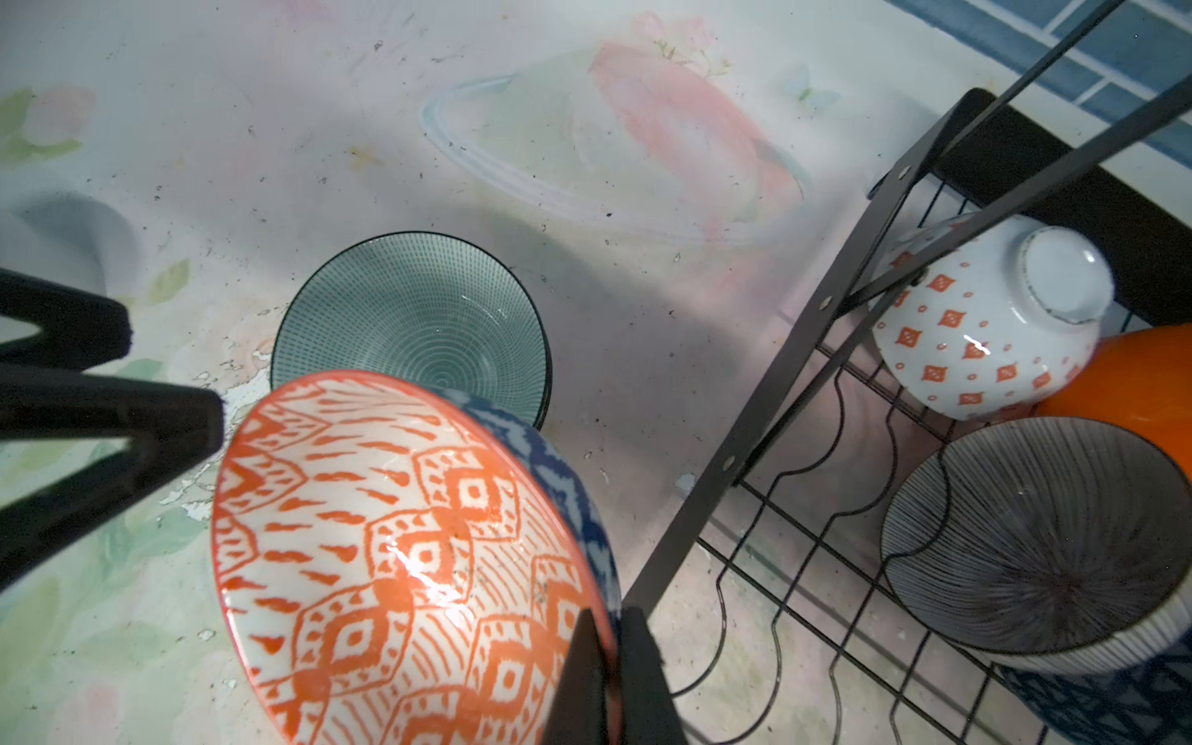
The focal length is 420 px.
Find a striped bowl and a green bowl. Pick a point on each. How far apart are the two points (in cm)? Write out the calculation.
Striped bowl: pixel (1037, 529), depth: about 21.2 cm
Green bowl: pixel (416, 308), depth: about 21.0 cm
Offset across the image: about 33.0 cm
Depth offset = 21.2 - 21.0 = 0.2 cm
Distance = sqrt(offset across the image^2 + depth offset^2) = sqrt(33.0^2 + 0.2^2) = 33.0 cm
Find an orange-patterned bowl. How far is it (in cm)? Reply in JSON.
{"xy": [403, 575], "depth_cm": 14.2}
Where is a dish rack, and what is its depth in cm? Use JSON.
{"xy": [1032, 184], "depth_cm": 12.3}
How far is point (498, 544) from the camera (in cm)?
14.0
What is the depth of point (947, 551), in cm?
23.1
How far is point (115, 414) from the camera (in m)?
0.080
